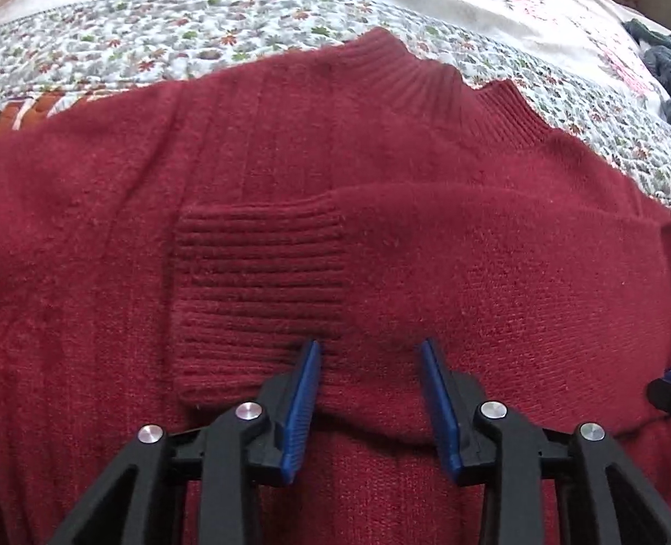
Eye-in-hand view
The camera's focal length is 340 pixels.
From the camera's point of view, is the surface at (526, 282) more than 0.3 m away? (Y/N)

N.

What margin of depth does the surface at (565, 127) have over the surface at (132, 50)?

0.050 m.

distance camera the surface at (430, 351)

0.103 m.

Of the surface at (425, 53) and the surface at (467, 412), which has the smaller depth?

The surface at (467, 412).

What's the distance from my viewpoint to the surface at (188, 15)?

0.195 m.

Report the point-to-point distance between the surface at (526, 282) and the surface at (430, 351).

0.068 m.

